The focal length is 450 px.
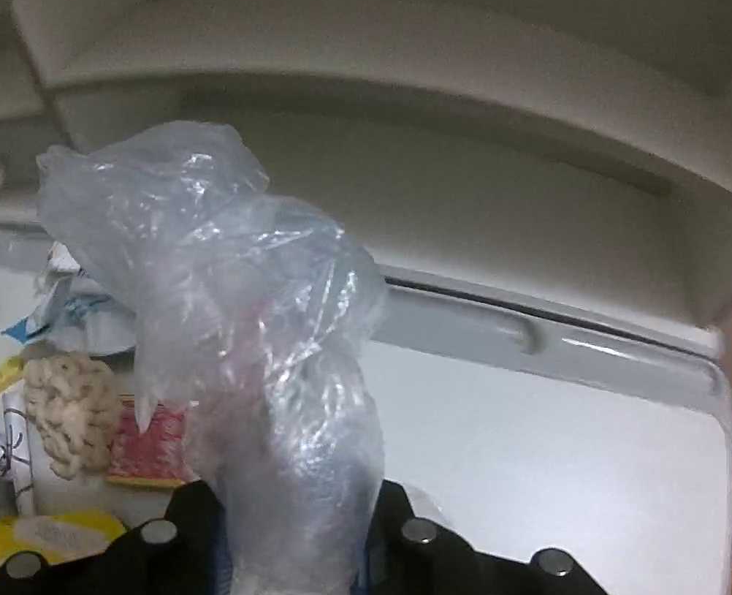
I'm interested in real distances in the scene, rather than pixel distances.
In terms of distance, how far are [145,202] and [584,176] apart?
394 millimetres

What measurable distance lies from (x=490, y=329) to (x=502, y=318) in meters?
0.01

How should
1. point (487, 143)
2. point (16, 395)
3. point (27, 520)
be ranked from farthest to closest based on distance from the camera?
point (487, 143) > point (16, 395) > point (27, 520)

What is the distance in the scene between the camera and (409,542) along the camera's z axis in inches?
2.82

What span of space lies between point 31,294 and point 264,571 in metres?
0.31

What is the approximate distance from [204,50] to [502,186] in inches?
9.71

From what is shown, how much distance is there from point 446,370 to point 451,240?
10.0 centimetres

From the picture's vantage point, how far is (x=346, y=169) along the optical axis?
0.35 meters

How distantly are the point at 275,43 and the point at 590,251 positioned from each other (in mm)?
268

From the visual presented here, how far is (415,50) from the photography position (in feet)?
0.76

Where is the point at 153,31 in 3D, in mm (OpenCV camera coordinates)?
(-138, -193, 250)

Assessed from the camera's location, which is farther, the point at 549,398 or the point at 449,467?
the point at 549,398

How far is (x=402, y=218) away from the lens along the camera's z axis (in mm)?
323

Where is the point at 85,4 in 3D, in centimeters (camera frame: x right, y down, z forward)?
(-18.2, -21.6, 21.9)

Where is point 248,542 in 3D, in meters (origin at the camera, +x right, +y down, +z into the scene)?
(-0.020, 0.045, 0.071)

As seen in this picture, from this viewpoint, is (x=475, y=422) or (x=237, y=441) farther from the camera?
(x=475, y=422)

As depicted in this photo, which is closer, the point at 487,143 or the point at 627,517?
the point at 627,517

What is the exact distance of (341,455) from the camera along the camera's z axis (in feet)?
0.25

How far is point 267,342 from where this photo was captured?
7.9 cm

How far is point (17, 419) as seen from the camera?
21.6 cm

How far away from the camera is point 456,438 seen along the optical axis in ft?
0.78

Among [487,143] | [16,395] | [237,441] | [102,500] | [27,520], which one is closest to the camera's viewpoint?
[237,441]

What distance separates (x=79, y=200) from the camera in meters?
0.09
